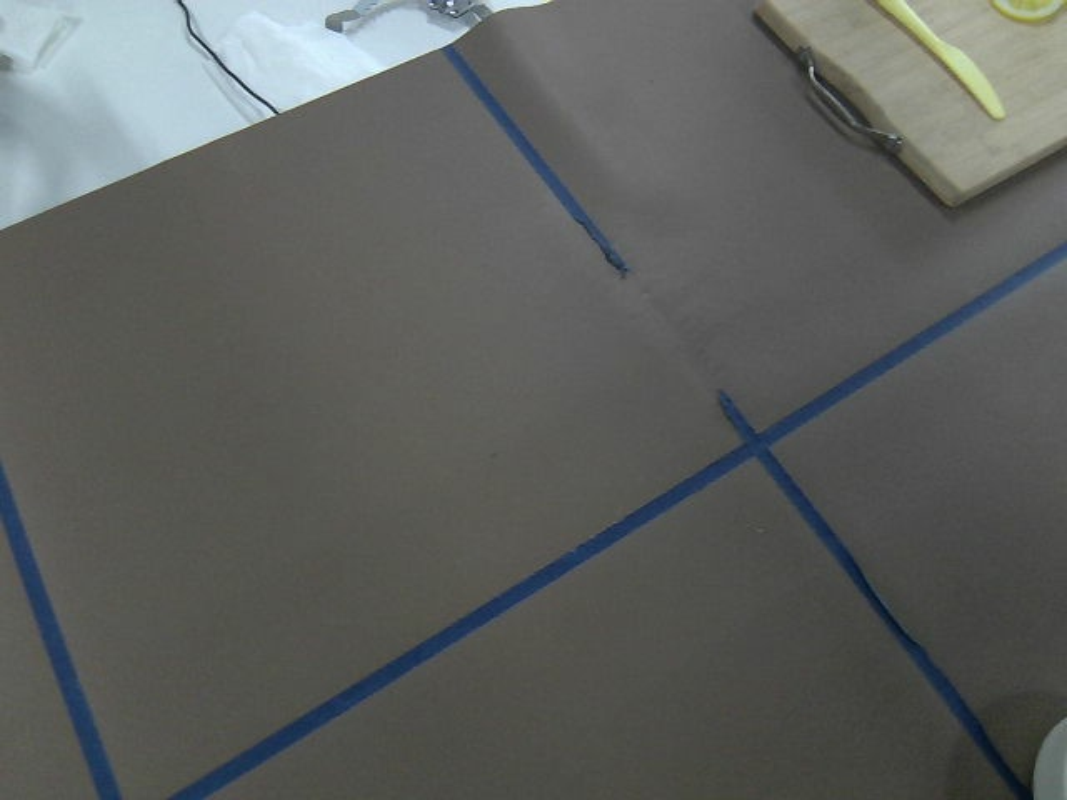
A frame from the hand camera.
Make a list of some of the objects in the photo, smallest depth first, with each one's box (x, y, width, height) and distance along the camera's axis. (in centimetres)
wooden cutting board: [757, 0, 310, 205]; 60.3 cm
yellow plastic knife: [877, 0, 128, 120]; 60.9 cm

